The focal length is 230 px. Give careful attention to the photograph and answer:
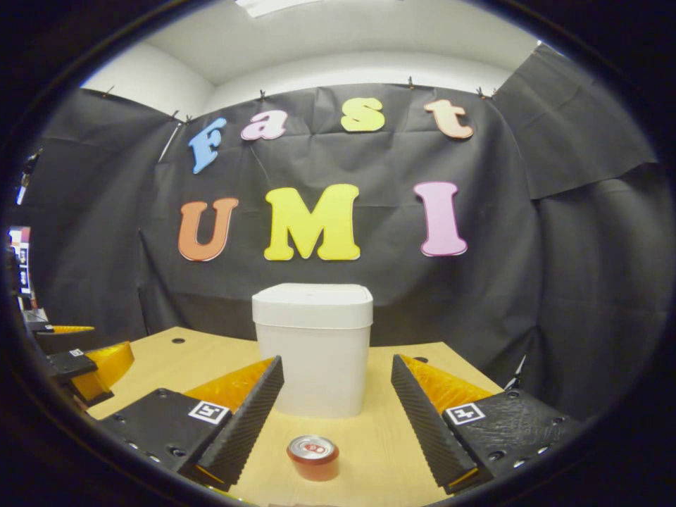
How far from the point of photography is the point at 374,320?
0.723 m

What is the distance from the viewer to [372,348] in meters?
0.704

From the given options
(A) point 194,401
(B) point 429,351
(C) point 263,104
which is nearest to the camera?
(A) point 194,401

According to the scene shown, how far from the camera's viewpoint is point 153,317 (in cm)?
76.7

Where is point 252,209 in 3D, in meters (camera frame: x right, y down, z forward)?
(-0.332, -0.196, 0.818)

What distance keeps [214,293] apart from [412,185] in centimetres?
88.3

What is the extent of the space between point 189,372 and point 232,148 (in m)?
1.009

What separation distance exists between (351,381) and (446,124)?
1.051 m

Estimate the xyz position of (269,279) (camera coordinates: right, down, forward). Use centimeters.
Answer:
(-24.9, 10.7, 78.6)

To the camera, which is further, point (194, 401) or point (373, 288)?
point (373, 288)

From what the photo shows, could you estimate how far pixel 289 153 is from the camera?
828 mm

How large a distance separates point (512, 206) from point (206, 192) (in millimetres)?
1258

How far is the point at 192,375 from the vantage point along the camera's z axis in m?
0.428

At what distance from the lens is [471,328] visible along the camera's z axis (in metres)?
0.690

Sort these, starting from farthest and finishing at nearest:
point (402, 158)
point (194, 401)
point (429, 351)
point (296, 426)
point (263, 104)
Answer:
1. point (263, 104)
2. point (402, 158)
3. point (429, 351)
4. point (296, 426)
5. point (194, 401)

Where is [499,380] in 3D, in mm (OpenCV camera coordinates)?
(703, 617, 630)

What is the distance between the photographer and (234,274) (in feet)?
2.594

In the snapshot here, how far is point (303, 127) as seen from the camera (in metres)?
0.843

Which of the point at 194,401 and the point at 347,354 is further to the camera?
the point at 347,354

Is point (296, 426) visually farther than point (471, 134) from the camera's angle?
No

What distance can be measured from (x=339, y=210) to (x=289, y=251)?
0.239 metres

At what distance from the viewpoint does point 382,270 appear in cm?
73.3

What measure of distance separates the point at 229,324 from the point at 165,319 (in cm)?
38.5
